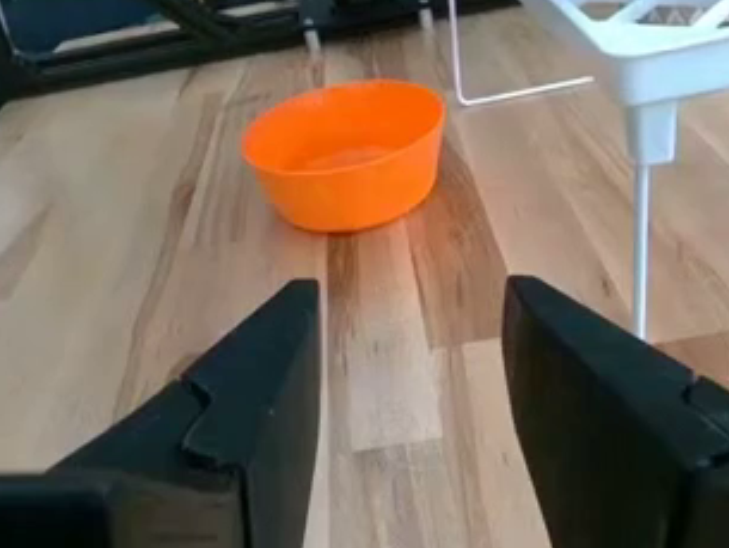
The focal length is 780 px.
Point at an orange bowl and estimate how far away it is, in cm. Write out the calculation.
Location: (376, 173)
Edge pixels: (258, 178), (440, 136)
Apparent span = √((440 - 258)² + (178 - 136)²) = 187 px
True span ≈ 10.1 cm
Distance = focal length × true span / apparent span = 780 × 10.1 / 187 = 42.1 cm
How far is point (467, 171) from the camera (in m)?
0.47
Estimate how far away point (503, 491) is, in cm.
26.7
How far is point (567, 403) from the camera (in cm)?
8.1
